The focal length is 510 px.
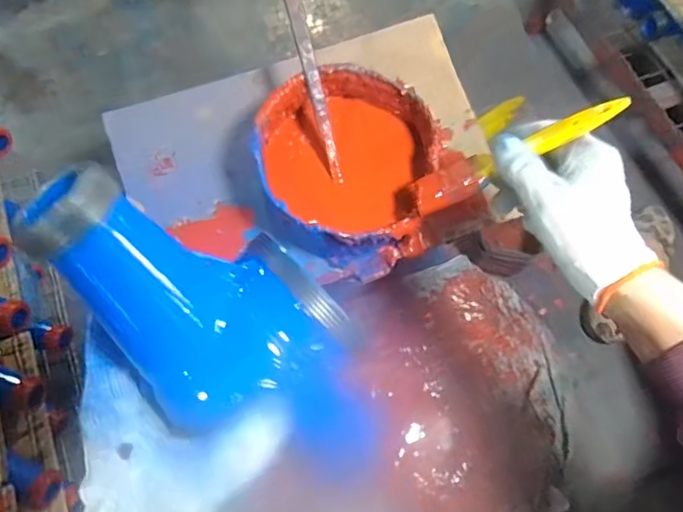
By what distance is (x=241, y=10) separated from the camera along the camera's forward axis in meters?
0.954

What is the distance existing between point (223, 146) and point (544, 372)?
50.4 centimetres

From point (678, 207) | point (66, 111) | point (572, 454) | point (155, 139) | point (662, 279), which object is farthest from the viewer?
point (66, 111)

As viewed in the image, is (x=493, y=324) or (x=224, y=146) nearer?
(x=224, y=146)

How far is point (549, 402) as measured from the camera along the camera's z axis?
2.223 feet

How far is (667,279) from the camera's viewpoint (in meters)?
0.323

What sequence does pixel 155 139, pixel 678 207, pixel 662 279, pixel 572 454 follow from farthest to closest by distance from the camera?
pixel 678 207
pixel 572 454
pixel 155 139
pixel 662 279

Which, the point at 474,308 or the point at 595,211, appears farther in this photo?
the point at 474,308

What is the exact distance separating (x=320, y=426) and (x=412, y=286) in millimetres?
229

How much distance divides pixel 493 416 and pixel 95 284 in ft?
1.926

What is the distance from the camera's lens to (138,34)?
929 mm

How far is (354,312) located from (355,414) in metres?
0.137

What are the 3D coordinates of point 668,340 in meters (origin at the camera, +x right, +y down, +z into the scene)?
(0.203, 0.053, 0.318)

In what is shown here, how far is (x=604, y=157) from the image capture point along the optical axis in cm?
35.3

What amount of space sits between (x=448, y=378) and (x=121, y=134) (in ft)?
1.628

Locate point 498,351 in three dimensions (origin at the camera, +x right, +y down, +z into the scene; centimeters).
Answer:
(21.4, 13.1, 70.1)

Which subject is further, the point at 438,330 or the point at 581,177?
the point at 438,330

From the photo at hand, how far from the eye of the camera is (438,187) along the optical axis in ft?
1.385

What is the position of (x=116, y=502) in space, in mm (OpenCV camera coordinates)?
(-93, 102, 213)

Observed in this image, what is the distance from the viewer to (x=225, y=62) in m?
0.937

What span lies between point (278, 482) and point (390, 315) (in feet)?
0.844

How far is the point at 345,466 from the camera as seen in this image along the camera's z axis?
653mm

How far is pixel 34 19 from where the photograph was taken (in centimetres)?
95.0
